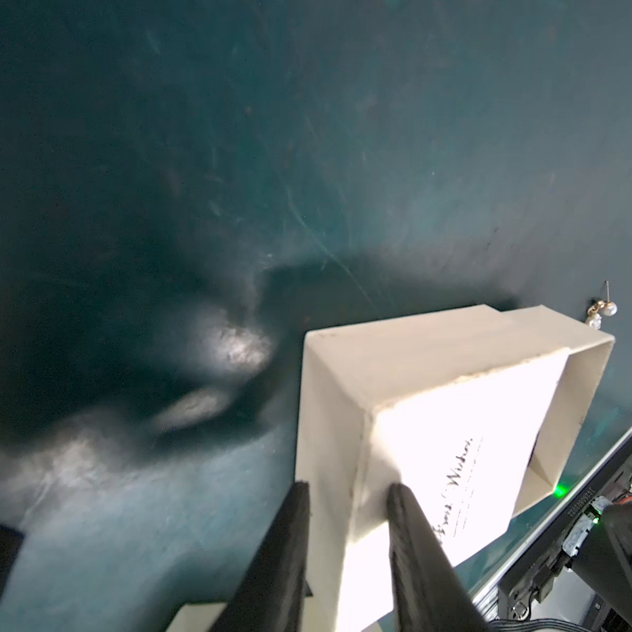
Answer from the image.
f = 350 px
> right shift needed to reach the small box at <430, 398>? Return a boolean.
true
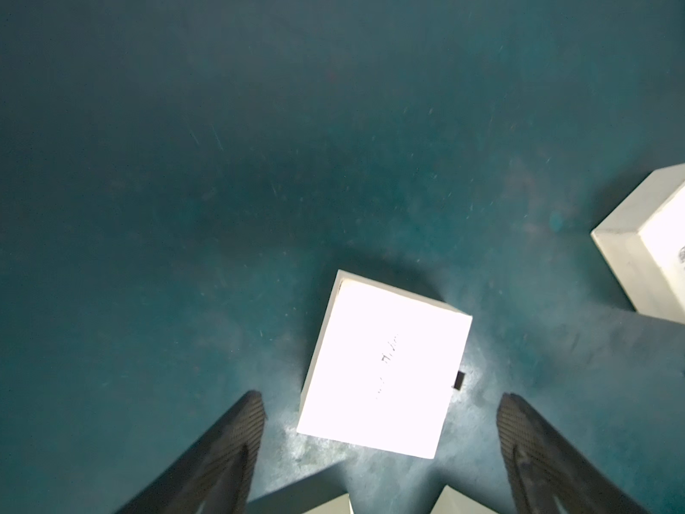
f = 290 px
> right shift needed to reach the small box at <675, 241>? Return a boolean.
true
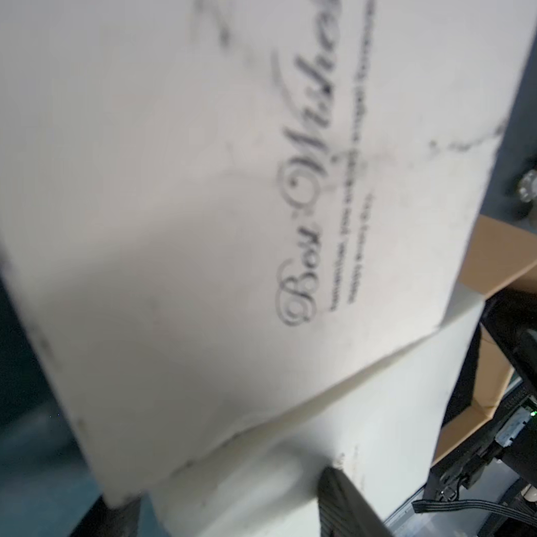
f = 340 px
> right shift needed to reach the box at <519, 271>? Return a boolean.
true
